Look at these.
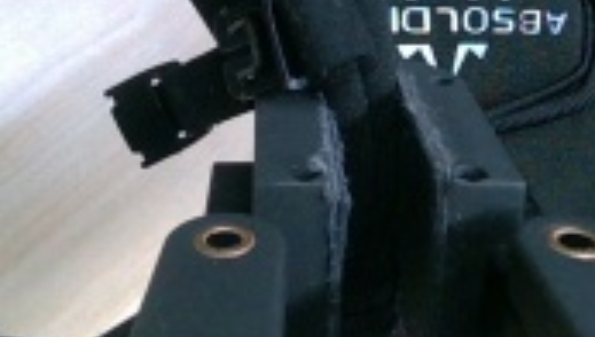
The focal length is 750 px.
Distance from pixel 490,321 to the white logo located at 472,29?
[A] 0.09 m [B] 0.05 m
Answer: B
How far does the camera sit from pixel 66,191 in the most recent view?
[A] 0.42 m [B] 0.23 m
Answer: B
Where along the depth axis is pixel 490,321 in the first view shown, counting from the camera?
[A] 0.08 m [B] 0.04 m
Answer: A
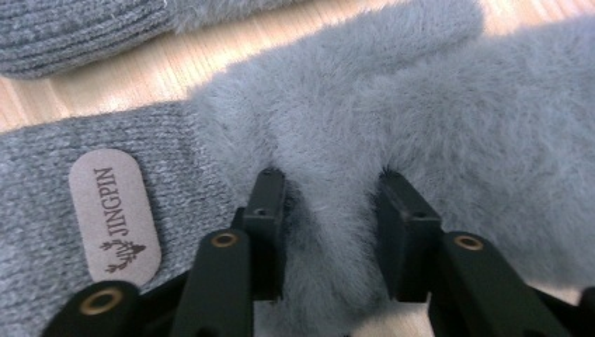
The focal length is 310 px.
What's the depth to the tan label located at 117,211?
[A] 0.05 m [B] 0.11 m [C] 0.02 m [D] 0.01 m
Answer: B
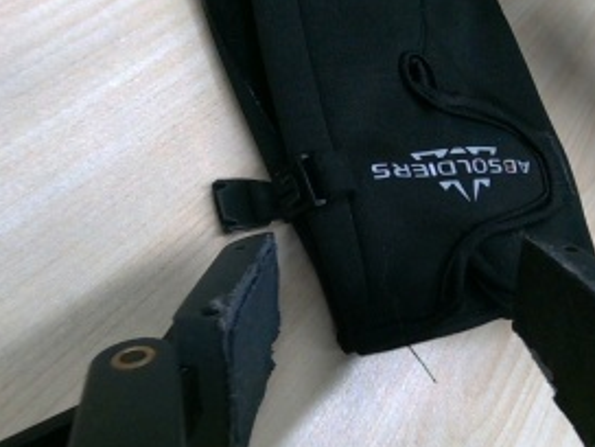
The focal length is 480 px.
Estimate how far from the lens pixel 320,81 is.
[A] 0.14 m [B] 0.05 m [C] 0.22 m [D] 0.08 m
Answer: A
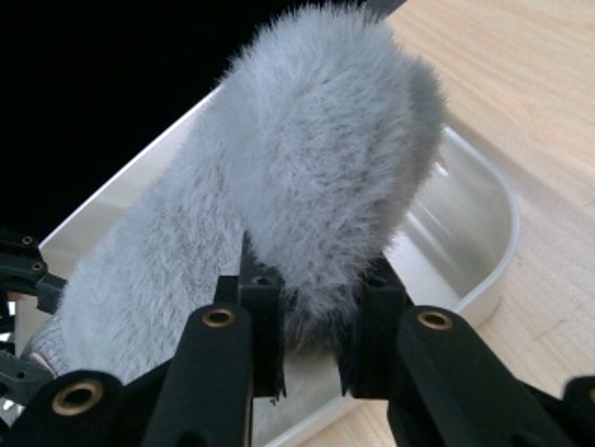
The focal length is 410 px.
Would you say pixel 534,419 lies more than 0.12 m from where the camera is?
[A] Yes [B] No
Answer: B
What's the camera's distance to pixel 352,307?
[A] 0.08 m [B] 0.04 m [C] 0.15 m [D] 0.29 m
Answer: A
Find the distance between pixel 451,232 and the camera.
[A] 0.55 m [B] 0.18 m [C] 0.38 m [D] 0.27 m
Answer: D
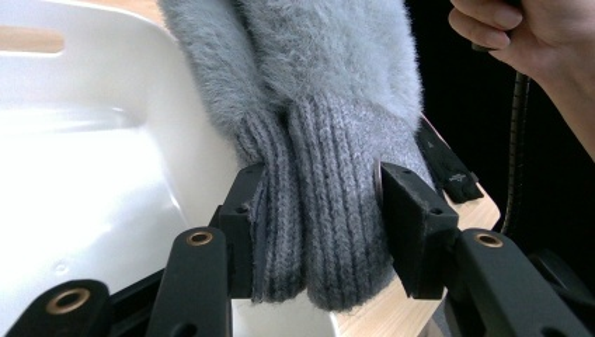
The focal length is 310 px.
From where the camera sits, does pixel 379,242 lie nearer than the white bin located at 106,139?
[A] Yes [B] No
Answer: A
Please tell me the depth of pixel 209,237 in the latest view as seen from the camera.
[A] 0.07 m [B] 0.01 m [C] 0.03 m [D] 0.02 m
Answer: A
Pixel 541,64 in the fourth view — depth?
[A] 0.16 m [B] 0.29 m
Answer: B
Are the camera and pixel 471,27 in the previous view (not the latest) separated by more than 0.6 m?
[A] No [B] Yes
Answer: A
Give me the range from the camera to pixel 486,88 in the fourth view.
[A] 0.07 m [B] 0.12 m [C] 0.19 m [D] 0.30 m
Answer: D
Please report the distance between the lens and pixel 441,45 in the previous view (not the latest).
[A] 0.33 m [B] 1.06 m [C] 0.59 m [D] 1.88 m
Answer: A
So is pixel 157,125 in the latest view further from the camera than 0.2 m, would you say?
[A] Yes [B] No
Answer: A
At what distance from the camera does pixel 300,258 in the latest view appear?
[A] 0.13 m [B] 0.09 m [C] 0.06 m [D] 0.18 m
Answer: B
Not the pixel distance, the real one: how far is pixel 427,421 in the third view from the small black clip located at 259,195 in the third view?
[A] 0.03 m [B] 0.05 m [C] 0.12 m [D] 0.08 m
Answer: D
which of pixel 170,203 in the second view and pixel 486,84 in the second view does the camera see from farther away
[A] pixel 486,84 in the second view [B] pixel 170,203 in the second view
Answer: B
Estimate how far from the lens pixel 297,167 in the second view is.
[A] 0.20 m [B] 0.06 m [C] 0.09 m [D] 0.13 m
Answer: C
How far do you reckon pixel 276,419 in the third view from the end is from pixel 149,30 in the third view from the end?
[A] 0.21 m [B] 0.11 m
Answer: B
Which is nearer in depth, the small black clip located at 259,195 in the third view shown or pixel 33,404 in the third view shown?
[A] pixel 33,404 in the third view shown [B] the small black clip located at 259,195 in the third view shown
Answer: A
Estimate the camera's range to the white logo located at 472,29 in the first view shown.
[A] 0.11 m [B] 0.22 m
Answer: A
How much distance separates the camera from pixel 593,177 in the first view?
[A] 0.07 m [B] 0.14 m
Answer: B
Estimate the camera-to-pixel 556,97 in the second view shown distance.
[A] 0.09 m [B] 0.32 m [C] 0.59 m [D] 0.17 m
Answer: A
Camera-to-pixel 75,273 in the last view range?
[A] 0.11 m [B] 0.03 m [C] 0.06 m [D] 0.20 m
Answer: D
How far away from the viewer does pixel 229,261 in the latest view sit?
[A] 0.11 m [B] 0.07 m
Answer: B
